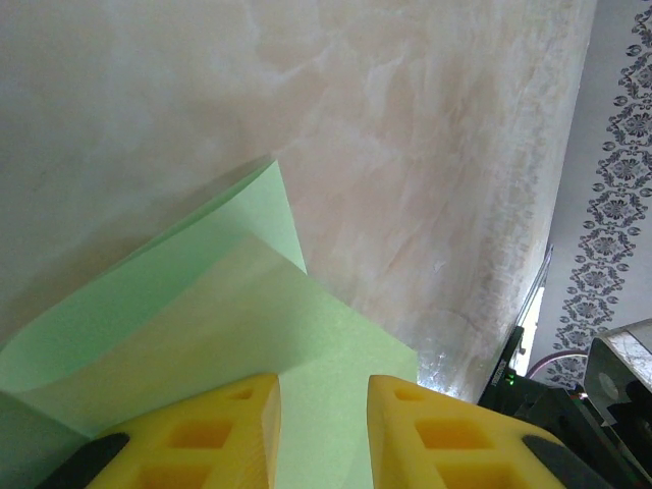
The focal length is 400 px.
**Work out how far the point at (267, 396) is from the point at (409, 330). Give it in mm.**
110 mm

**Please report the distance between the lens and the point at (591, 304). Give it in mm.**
649 mm

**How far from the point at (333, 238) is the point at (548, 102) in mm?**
315 mm

